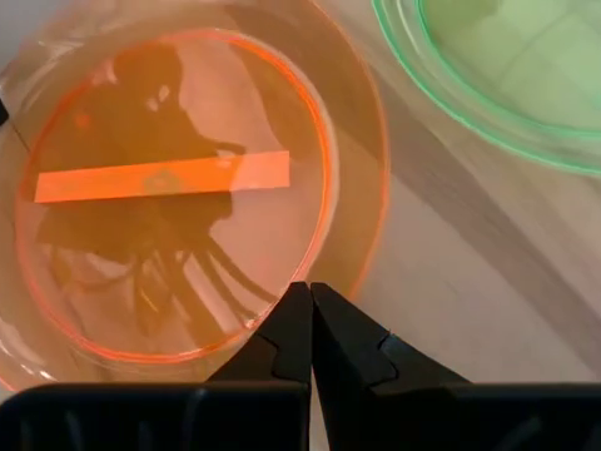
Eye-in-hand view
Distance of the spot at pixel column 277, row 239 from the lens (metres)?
0.136 metres.
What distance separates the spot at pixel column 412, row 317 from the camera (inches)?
5.0 inches.
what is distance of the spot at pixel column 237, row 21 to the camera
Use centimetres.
15.6 centimetres.
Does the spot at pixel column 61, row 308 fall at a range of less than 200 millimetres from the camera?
Yes.
